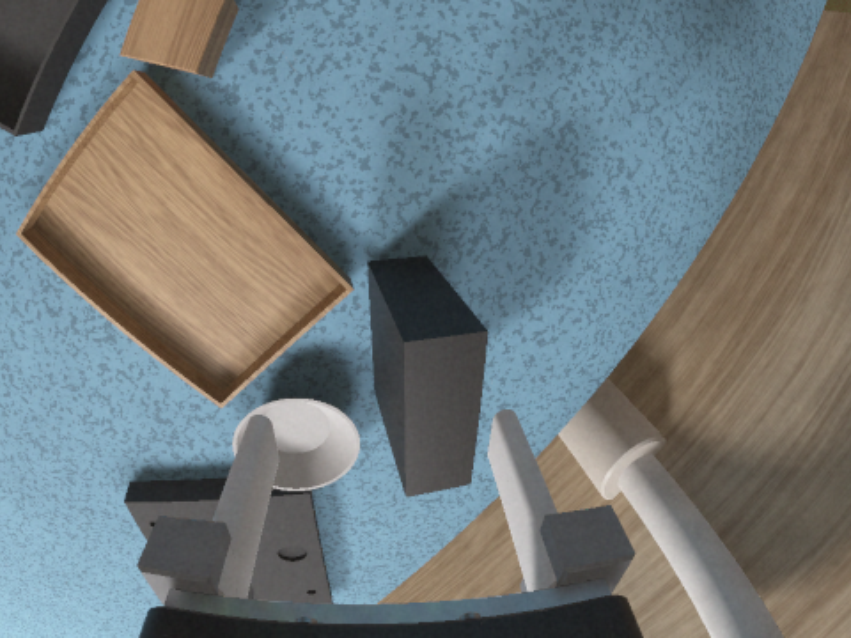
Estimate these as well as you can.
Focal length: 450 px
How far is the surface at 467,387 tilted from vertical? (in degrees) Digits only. 90
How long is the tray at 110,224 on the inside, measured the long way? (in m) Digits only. 0.161
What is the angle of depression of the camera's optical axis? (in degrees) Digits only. 58
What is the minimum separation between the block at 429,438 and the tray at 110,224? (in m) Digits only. 0.010
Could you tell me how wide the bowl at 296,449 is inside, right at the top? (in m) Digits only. 0.079
